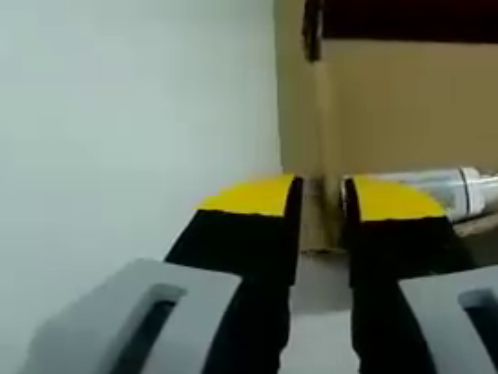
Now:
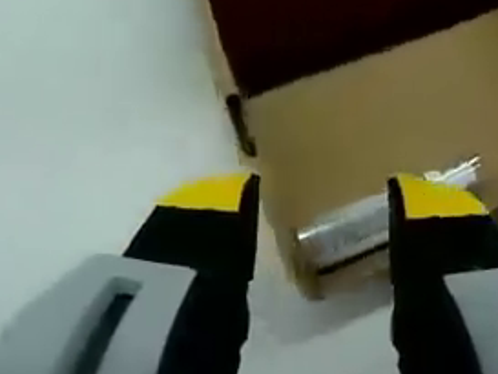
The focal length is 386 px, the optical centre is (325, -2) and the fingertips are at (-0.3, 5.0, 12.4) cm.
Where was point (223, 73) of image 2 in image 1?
out of view
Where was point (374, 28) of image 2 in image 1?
[446, 15]
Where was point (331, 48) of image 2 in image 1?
[402, 20]
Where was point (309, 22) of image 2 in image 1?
out of view
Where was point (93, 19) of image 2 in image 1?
out of view
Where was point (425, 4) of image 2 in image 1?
[497, 10]
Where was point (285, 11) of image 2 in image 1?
out of view
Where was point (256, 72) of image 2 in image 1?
[327, 17]
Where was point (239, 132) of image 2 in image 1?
[309, 28]
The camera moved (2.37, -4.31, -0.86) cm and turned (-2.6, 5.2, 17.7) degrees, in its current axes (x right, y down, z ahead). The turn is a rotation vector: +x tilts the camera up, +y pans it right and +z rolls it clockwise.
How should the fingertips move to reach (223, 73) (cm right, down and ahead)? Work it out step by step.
Match in image 1: out of view, so can't triangulate
Depth by eye ≈ 16.0 cm
Right of the camera ≈ -4.4 cm
Down from the camera ≈ 3.3 cm
Offset = (right, down, depth) - fingertips = (-4.4, 3.3, 16.0) - (-0.3, 5.0, 12.4) = (-4.1, -1.7, 3.6) cm
Is that point where the fingertips would close? no
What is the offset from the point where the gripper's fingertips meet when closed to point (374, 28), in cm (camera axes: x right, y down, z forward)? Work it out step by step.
Match in image 1: (446, 15)
Lens distortion: small
Corrected for the turn = (446, 15) rotated by (2.6, -5.2, -17.7) degrees = (406, -34)
Disparity in y = -34 - 28 = -62 px
Pixels from centre = -34 - (-2) = -32 px
Depth = (focal length · move down - pixels from centre · move ahead) / disparity = (386 · (-4.31) - (-32) · (-0.86)) / (-62) = (-1663.66 - 27.52) / (-62) = -1691.18 / (-62) = 27.3 cm
Right of the camera ≈ 3.6 cm
Down from the camera ≈ 2.2 cm
Offset = (right, down, depth) - fingertips = (3.6, 2.2, 27.3) - (-0.3, 5.0, 12.4) = (3.9, -2.8, 14.9) cm
Is that point where the fingertips would close? no
